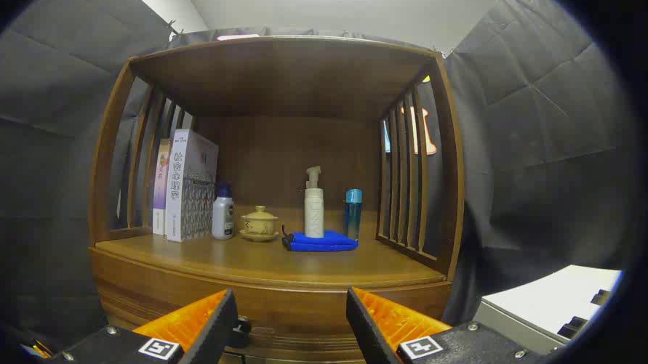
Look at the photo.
Depth reading at the drawer seen at <292, 326> in centimetres?
=> 23.4 centimetres
what's the gap in depth from the spot at <367, 351> to the spot at <440, 243>
(in centimetres)
=> 20.9 centimetres
Measure how far the drawer seen at <292, 326> and the spot at <367, 351> are from each other. (in centimetres)
=> 19.0 centimetres
What margin of depth does the spot at <169, 185> have over the spot at <434, 73> in centimetres?
=> 7.6 centimetres
For this image, is the camera closer to the spot at <150, 211> or not, when compared with the spot at <386, 64>?
=> no
Distance of the spot at <440, 243> relative to the spot at <386, 64> in centimetres?
=> 33.0 centimetres
Give the depth of the spot at <246, 22> relative to the camera. (in centimetres)
=> 184.5 centimetres
